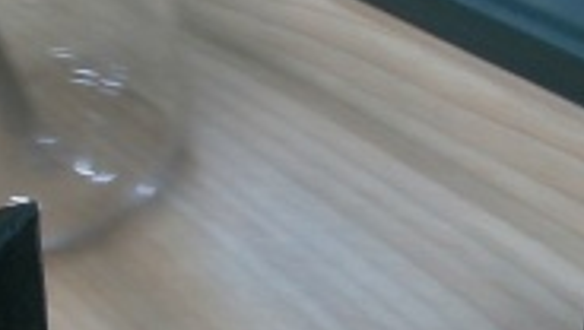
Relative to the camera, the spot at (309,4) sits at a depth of 0.200 m.
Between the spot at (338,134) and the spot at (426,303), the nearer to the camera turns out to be the spot at (426,303).
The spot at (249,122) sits 0.171 m from the camera.
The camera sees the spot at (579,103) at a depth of 0.173 m.
